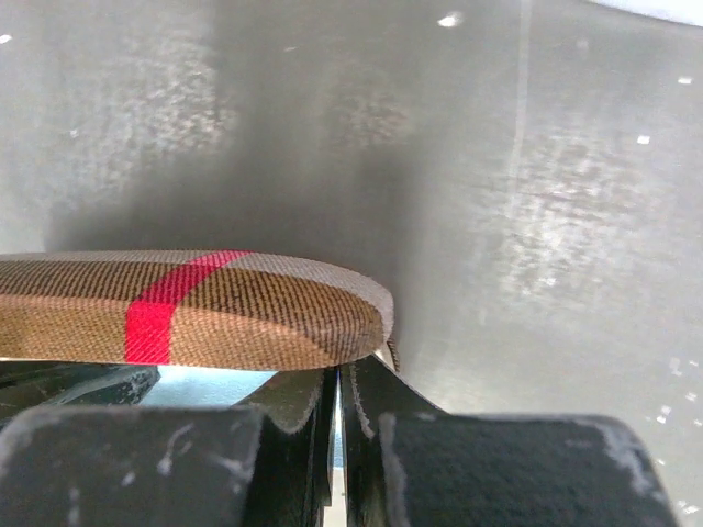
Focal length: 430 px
Out of point x=196, y=342 and point x=246, y=197, closest to the camera is point x=196, y=342.
In this image, the depth of point x=425, y=83 is roughly one hundred twenty-four millimetres.
The 3D distance between point x=267, y=64 and point x=246, y=197 comes to forty-two millimetres.
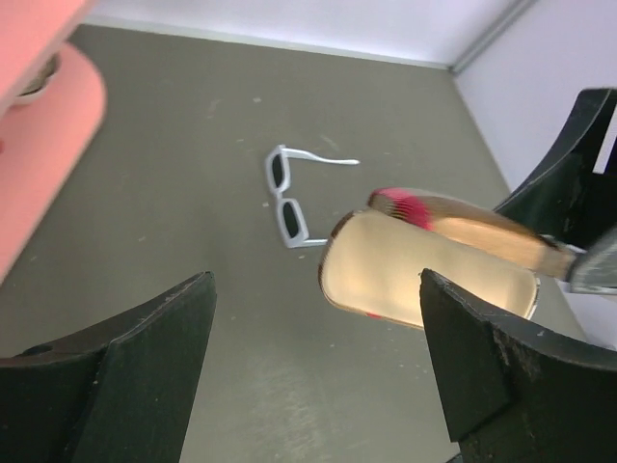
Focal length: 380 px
Out of point x=528, y=335 and point x=163, y=143, closest to the camera is point x=528, y=335.
In this image, the depth of point x=283, y=230 is roughly five hundred twenty-six millimetres.
The 3D distance between point x=528, y=335 and point x=283, y=230 comes to four hundred fifty-two millimetres.
